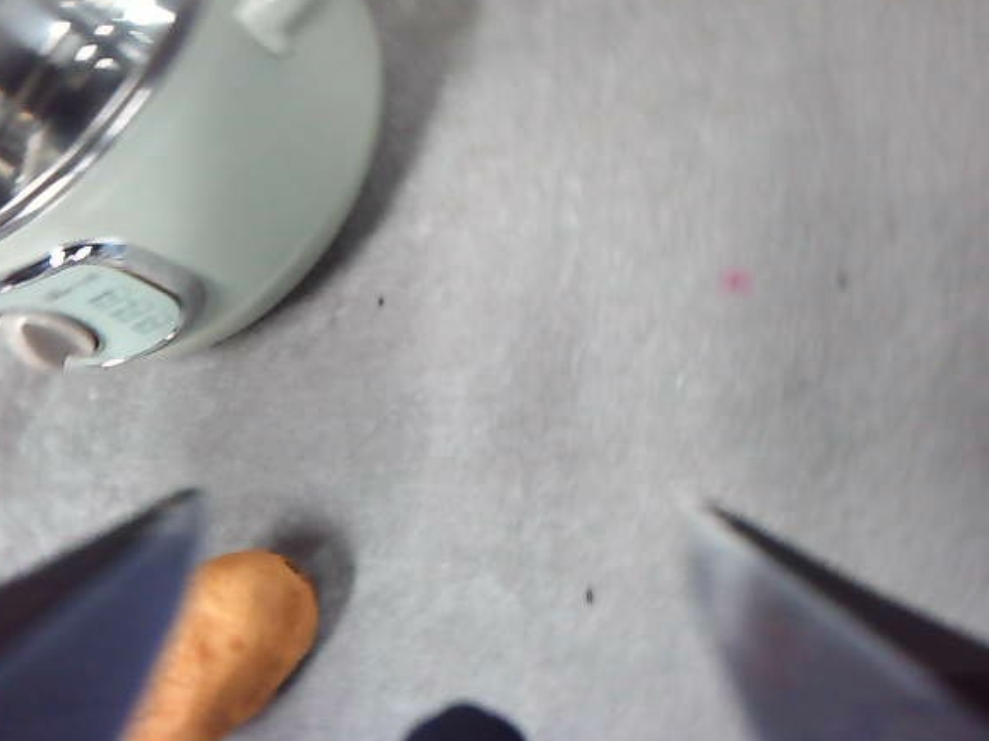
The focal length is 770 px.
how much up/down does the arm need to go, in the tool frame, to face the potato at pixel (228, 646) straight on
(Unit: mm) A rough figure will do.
136 mm down

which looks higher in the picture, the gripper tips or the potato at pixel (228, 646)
the gripper tips

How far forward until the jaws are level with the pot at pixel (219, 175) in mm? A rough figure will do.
approximately 198 mm

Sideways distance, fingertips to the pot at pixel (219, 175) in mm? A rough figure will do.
93 mm to the left

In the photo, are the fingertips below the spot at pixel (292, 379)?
yes

